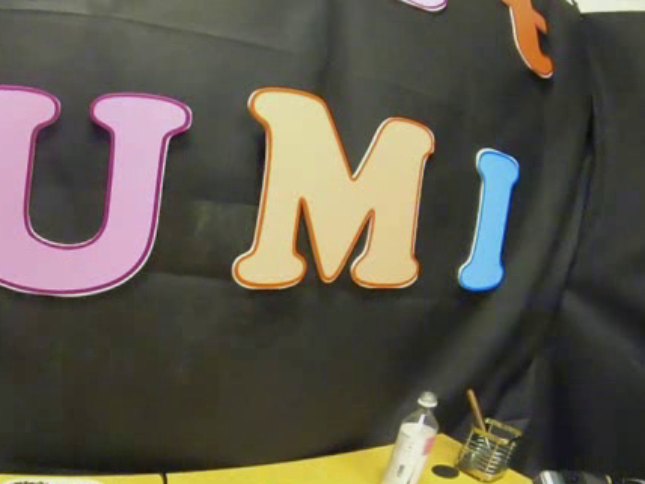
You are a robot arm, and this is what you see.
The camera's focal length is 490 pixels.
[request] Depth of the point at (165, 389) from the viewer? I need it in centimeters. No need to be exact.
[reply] 60 centimeters
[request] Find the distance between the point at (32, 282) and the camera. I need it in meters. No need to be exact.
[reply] 0.49 meters
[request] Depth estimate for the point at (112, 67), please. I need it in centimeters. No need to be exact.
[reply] 52 centimeters
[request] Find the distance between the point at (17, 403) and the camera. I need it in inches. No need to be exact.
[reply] 20 inches
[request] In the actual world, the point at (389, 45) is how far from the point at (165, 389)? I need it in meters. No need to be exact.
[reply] 0.68 meters
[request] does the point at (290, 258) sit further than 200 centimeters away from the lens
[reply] nope
